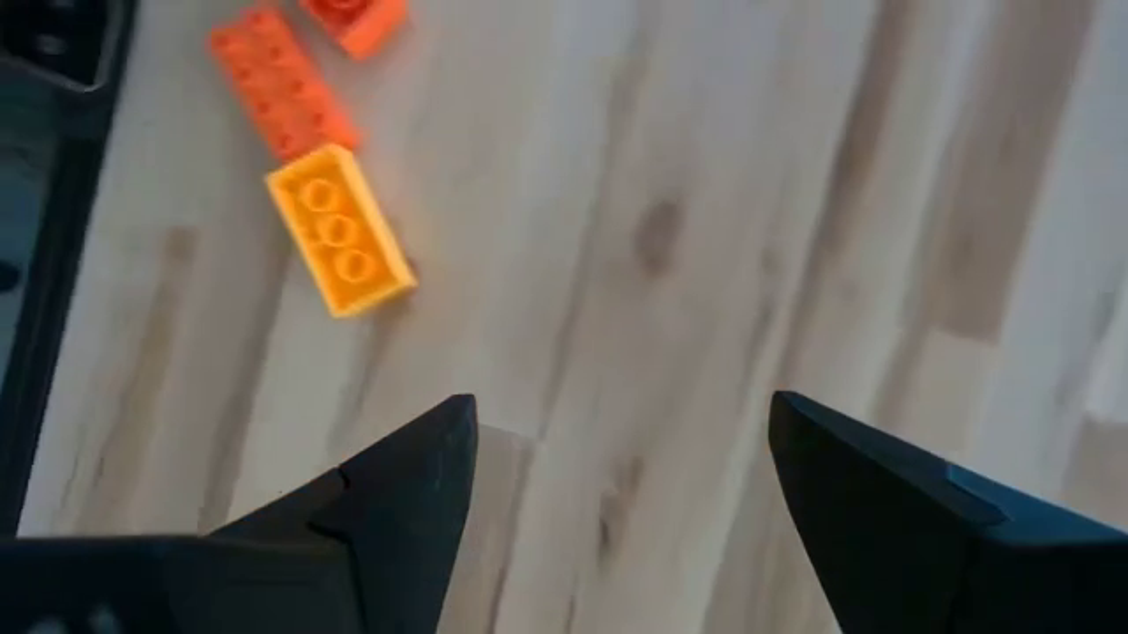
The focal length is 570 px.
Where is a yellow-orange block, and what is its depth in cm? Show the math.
Location: (319, 187)
Edge pixels: (302, 156), (376, 302)
Size in the image = √((376 - 302)² + (302 - 156)²) = 164 px
Physical size ≈ 6.7 cm
Depth = focal length × physical size / size in the image = 570 × 6.7 / 164 = 23.3 cm
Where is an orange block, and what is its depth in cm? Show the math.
Location: (291, 104)
Edge pixels: (249, 111), (314, 69)
Size in the image = √((314 - 249)² + (111 - 69)²) = 77 px
Physical size ≈ 3.4 cm
Depth = focal length × physical size / size in the image = 570 × 3.4 / 77 = 25.2 cm
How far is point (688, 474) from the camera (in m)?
0.254
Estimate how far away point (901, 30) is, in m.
0.247
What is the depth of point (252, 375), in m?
0.257
